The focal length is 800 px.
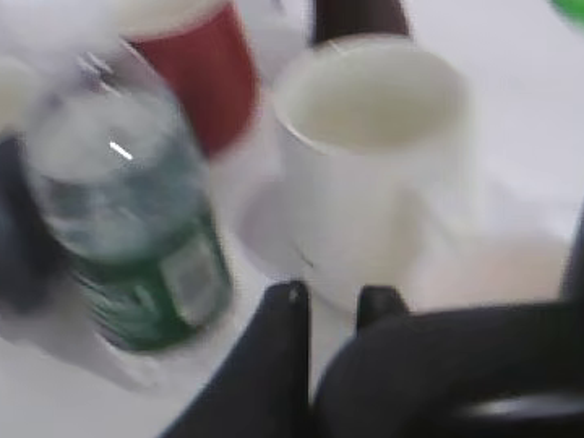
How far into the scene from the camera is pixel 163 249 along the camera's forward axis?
11.44 inches

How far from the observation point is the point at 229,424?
3.26 inches

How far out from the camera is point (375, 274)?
1.085 feet

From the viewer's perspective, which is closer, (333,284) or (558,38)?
(333,284)

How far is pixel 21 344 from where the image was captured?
1.209 feet

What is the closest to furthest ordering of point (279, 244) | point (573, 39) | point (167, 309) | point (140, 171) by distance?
point (140, 171), point (167, 309), point (279, 244), point (573, 39)

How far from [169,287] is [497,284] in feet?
0.387

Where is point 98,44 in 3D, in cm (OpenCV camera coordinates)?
(-6.3, -5.7, 25.7)

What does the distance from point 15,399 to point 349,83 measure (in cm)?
19.6

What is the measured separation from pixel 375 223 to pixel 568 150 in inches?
5.97

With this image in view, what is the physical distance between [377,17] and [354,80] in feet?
0.290

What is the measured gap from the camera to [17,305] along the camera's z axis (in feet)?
1.143

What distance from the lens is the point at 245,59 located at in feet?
1.457

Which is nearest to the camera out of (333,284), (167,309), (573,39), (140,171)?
(140,171)

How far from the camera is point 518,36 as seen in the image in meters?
0.494

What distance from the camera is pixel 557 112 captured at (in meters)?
0.433

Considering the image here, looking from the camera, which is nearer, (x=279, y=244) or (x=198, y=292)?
(x=198, y=292)

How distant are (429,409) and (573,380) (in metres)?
0.014

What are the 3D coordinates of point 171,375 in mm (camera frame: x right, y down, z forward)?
(-48, 62, 333)

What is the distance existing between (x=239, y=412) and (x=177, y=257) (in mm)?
215

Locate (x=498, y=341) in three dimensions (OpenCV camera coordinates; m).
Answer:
(0.020, 0.012, 0.079)

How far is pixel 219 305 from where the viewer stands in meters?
0.326

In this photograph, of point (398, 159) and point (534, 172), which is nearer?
point (398, 159)
